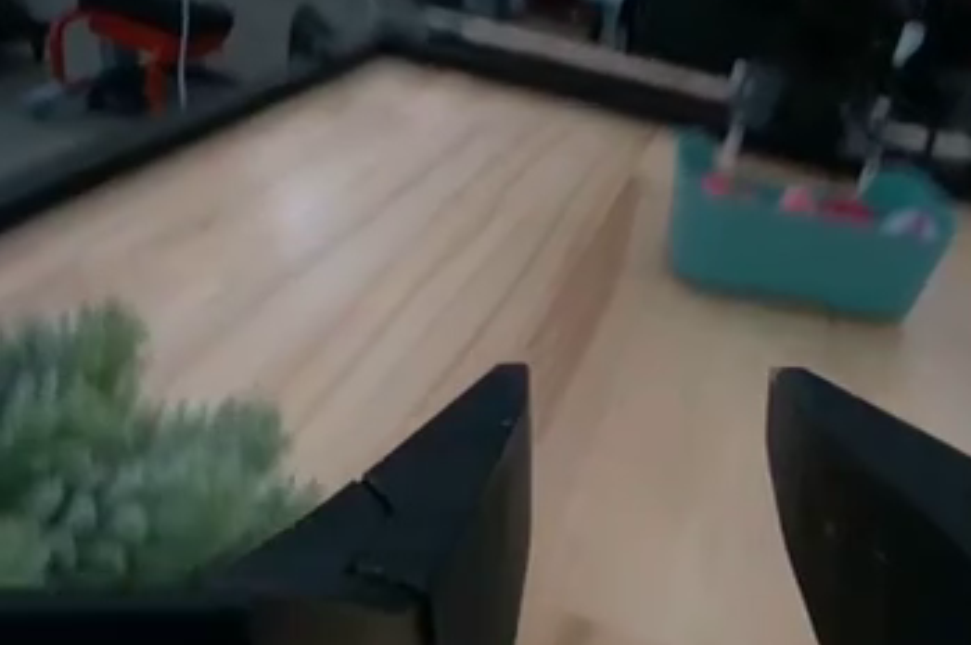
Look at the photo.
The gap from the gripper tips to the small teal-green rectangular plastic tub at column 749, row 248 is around 38.0 cm.
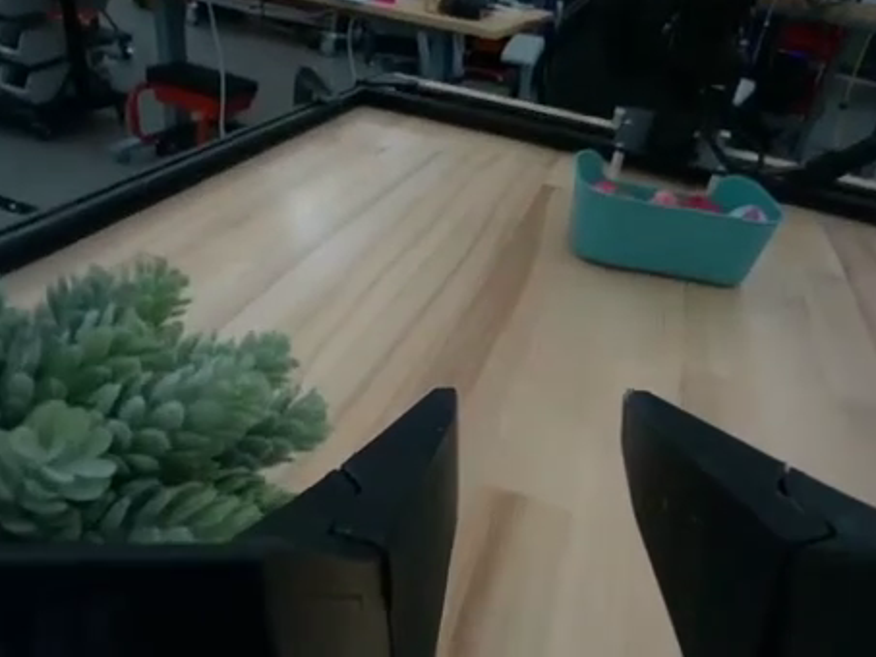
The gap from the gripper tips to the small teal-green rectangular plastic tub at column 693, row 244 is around 38.3 cm.
